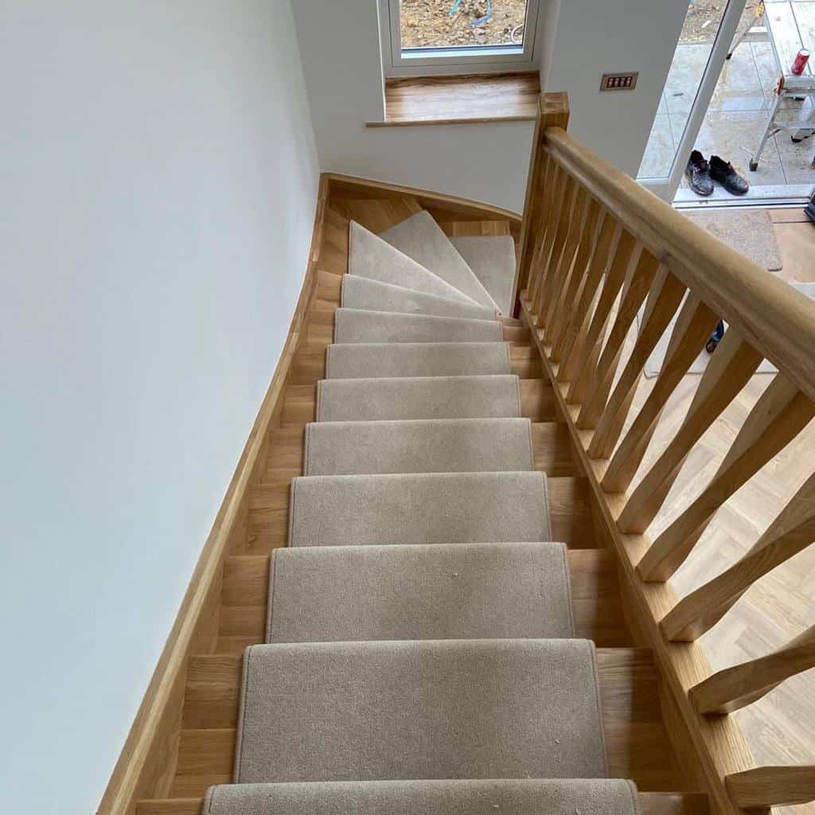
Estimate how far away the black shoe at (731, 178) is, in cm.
462.9
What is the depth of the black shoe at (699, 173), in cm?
470.3
